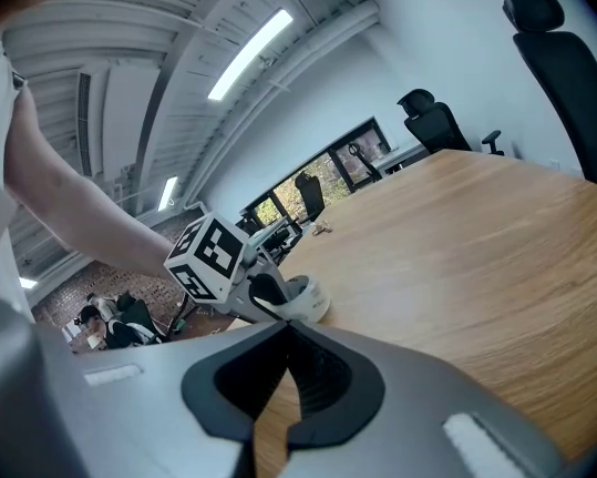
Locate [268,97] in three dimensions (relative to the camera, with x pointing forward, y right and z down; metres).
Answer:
(1.978, -0.408, -2.055)

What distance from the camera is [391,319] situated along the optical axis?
0.625 feet

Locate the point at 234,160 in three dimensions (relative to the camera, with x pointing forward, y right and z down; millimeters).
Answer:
(3353, -1404, -1747)

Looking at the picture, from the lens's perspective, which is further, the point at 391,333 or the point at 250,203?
the point at 250,203

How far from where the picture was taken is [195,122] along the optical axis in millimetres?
2170

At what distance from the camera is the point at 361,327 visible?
0.208 meters

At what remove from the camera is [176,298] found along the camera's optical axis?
10.792 feet

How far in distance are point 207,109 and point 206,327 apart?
11.475 ft

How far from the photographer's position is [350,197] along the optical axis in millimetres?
936

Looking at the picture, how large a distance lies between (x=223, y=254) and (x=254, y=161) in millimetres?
3539

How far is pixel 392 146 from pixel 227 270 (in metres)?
2.935

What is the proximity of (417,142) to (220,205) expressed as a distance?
4279 millimetres

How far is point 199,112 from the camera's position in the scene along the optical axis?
6.633 ft

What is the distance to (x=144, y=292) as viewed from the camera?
2802mm

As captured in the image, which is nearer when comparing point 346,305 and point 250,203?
point 346,305

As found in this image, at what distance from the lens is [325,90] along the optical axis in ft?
6.971

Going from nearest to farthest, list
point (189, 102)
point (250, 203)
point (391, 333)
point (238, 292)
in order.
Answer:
point (391, 333) → point (238, 292) → point (189, 102) → point (250, 203)

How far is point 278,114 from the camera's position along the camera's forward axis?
2.587 m

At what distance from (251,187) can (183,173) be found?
175.6 centimetres

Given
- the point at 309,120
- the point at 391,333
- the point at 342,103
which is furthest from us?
the point at 309,120

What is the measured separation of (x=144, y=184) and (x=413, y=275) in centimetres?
355.7

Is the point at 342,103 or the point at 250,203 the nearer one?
the point at 342,103

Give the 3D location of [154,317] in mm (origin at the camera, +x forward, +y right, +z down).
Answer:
(2776, -3173, 1756)
